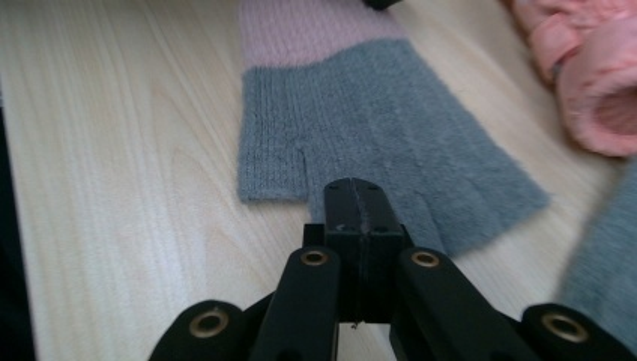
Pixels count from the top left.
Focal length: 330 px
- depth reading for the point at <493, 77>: 16.1 centimeters.
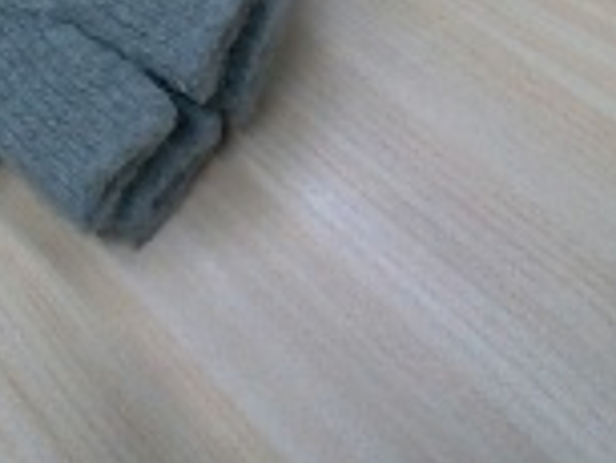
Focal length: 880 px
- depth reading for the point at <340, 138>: 15.3 centimeters.
